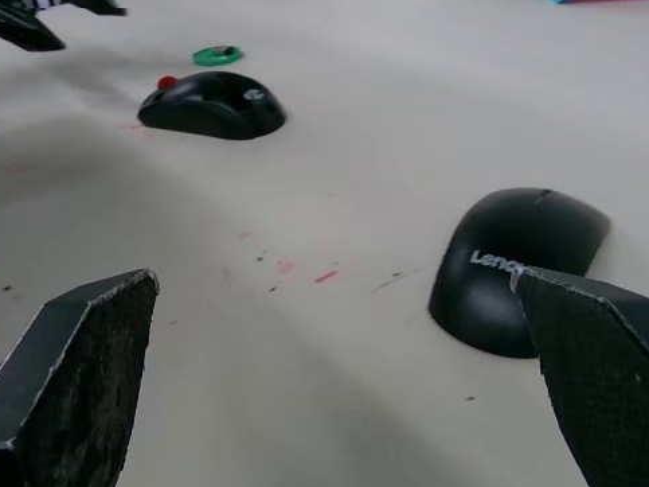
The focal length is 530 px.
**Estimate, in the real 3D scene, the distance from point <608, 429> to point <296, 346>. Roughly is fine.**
about 14 centimeters

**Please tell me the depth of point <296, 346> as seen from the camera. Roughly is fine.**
about 21 centimeters

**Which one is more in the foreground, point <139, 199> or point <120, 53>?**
point <139, 199>

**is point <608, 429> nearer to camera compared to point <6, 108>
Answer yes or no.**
yes

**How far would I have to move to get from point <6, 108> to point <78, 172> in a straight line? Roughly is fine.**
about 17 centimeters

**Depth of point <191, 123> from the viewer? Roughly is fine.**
about 37 centimeters

